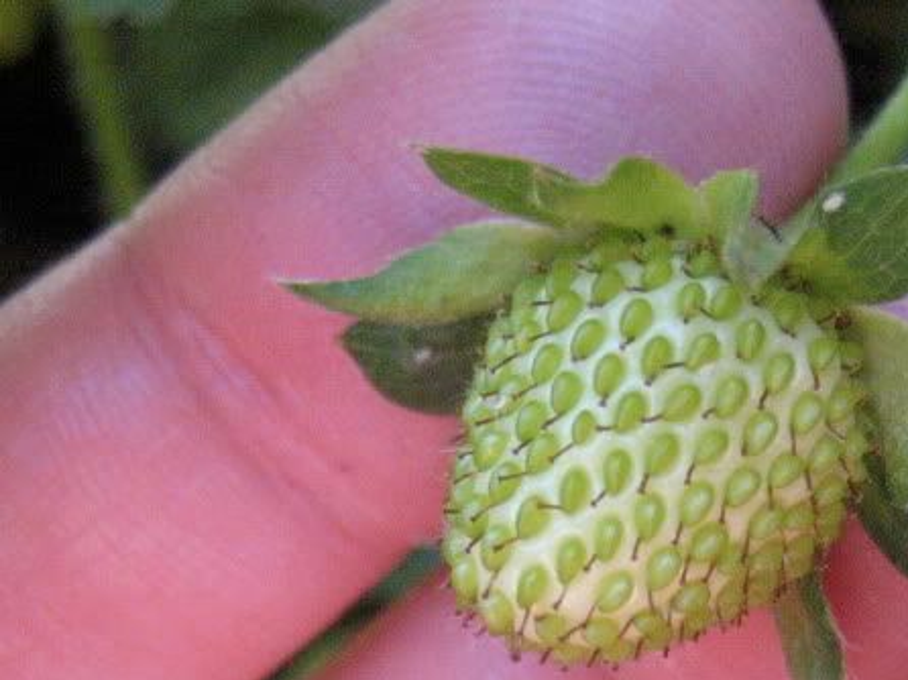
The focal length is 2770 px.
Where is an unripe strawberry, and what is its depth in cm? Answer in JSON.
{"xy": [648, 452], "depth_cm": 13.1}
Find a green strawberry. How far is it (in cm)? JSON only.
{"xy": [701, 412], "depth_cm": 13.1}
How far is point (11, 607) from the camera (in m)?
0.173
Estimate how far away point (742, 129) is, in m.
0.151
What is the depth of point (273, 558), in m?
0.170
